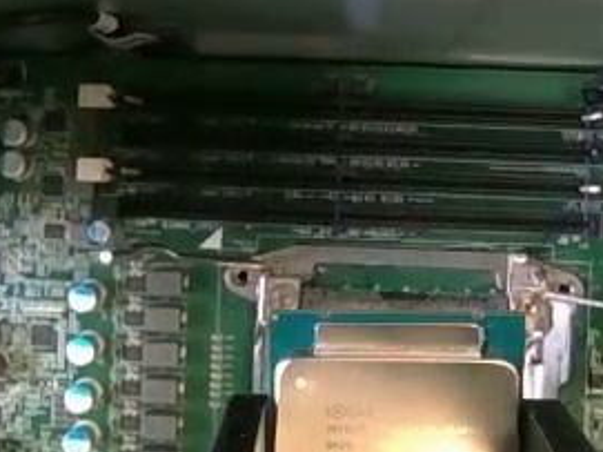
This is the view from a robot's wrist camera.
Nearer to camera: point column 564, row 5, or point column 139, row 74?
point column 564, row 5

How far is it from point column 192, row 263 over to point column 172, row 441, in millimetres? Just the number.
52

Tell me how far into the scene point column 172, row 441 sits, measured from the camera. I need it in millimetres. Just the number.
261

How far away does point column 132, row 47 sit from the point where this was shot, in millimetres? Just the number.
249

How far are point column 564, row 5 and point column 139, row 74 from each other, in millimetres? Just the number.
132

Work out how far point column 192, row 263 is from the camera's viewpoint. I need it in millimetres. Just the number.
261

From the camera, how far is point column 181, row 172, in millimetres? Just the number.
259

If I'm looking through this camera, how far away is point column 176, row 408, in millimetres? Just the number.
262

